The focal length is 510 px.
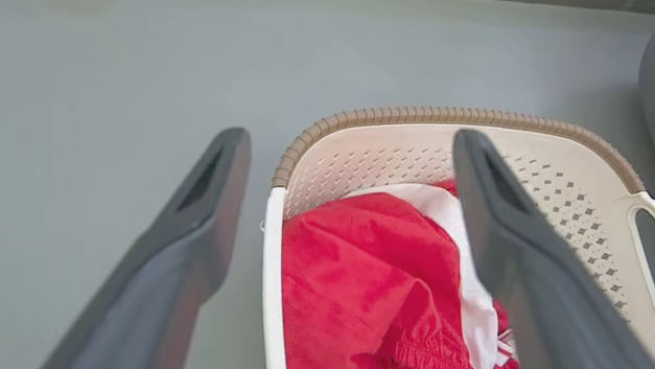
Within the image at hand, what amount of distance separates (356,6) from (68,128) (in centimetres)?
32.0

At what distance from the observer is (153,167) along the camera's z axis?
0.44 meters

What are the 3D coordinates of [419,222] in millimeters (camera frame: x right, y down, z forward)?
(70, 28, 397)

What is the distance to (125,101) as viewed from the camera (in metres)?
0.46

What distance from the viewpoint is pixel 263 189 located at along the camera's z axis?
0.46 meters

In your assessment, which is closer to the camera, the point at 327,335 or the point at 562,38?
the point at 327,335

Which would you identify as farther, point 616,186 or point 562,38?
point 562,38

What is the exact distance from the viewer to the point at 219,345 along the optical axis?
408mm

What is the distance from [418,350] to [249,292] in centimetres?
14.0

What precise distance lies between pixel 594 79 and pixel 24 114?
2.012ft

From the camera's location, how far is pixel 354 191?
43.7 centimetres

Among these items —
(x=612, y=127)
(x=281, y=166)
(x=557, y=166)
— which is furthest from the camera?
(x=612, y=127)

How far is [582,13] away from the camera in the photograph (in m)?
0.65

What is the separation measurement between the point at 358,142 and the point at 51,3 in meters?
0.33

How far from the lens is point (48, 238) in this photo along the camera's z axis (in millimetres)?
403

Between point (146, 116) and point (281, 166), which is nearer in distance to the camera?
point (281, 166)

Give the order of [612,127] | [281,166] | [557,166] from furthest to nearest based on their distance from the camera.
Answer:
[612,127] → [557,166] → [281,166]

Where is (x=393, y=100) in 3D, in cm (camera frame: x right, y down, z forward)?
(6.8, -8.7, 52.5)

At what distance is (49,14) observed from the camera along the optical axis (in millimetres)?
464

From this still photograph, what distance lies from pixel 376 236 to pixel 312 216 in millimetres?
50

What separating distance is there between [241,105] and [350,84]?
11.5cm

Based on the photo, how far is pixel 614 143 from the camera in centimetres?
57.6

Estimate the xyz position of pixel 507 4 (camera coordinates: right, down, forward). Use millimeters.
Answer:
(227, -225, 620)
